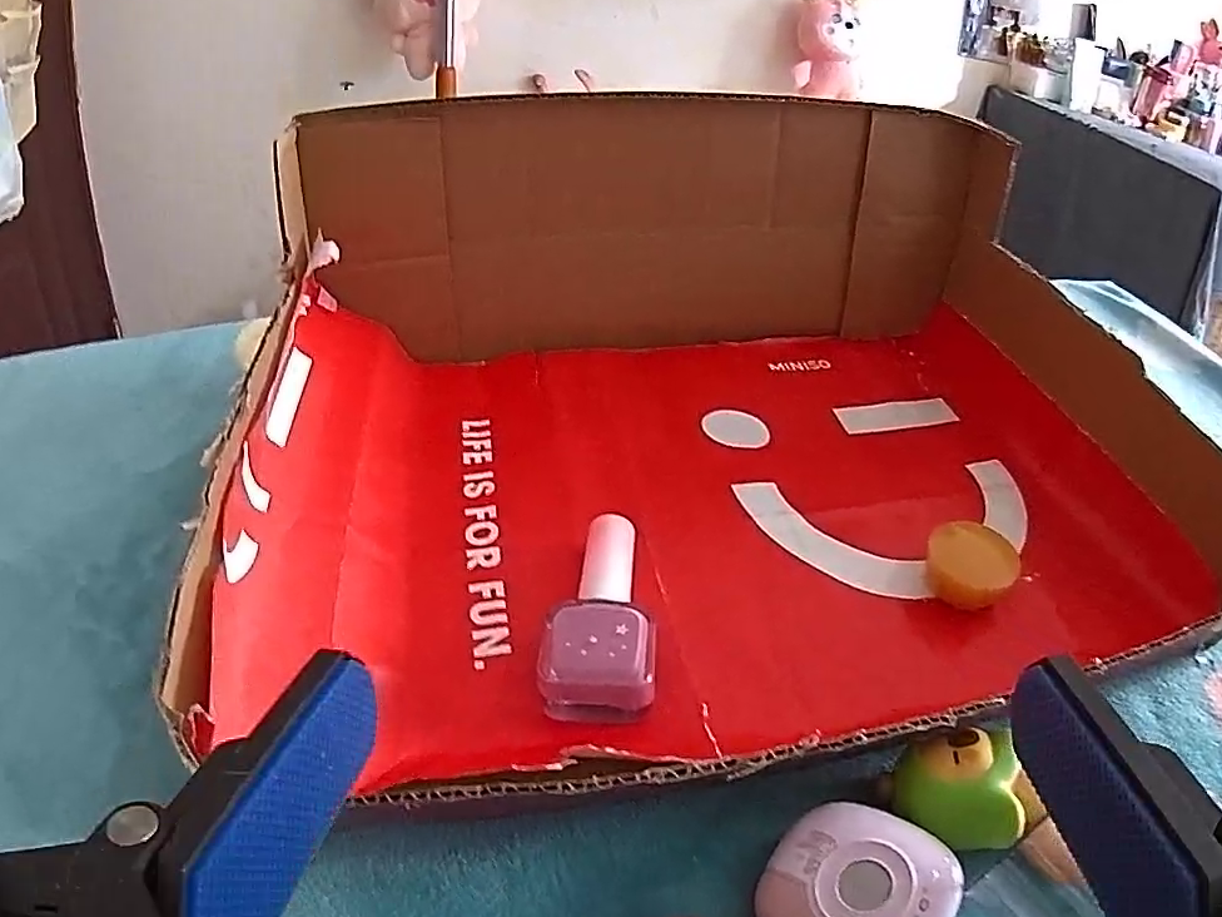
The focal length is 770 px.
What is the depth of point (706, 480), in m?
0.327
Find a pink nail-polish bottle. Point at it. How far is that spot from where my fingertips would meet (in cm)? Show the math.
Where the fingertips would meet: pixel (687, 641), depth ~ 13.1 cm
Pink nail-polish bottle: pixel (595, 667), depth ~ 22.1 cm
Forward = object depth - fingertip depth = 22.1 - 13.1 = 9.0 cm
Right of the fingertips ~ -2.7 cm
Down from the fingertips ~ 3.2 cm
Straight-line distance = sqrt(forward**2 + right**2 + down**2) = sqrt(9.0**2 + (-2.7)**2 + 3.2**2) = 9.9 cm
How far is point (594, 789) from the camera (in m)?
0.169
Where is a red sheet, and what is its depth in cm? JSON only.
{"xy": [407, 514], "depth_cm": 29.1}
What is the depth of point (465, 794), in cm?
16.2
